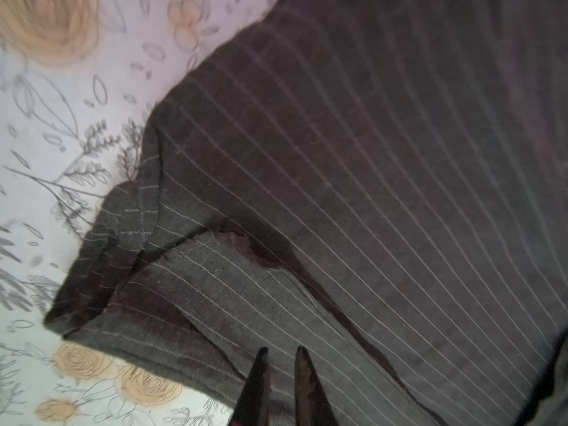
Give me the depth of the point at (x=298, y=385). Answer in cm. No need to be exact. Return JSON.
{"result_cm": 7}
How far into the scene is the point at (x=454, y=289), counting from the camera? Answer in cm. No need to be exact. Return JSON.
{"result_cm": 17}
Can you see whether the point at (x=173, y=159) or the point at (x=233, y=273) is farther from the camera? Return JSON.
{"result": "point at (x=233, y=273)"}
The point at (x=219, y=179) is how far from the camera? Answer in cm. No need to be exact. Return JSON.
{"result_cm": 12}
Straight-line distance, the point at (x=538, y=115) to the point at (x=219, y=179)? Answer in cm. No need to be exact. Return JSON.
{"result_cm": 19}
Depth of the point at (x=331, y=278) from the viewer? Answer in cm. No need to be exact. Return JSON.
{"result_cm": 15}
Find the distance between the point at (x=538, y=115) and the camera. Answer in cm. No need to be exact. Return JSON.
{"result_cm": 15}
